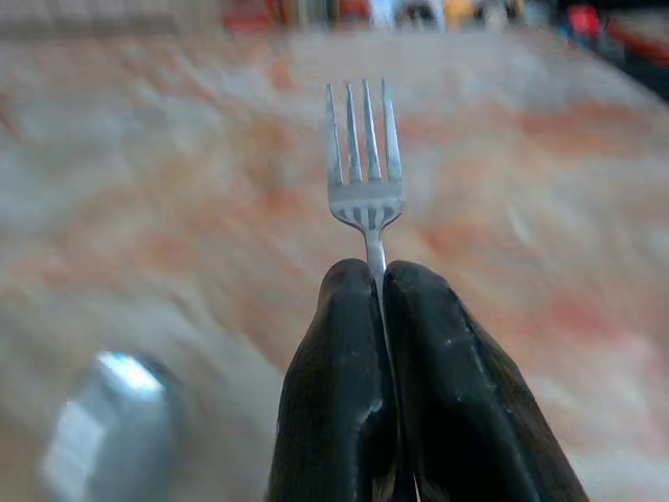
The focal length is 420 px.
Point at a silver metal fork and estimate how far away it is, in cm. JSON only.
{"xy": [368, 204], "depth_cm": 12.5}
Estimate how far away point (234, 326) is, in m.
0.199
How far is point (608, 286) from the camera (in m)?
0.216
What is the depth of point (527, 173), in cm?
31.0
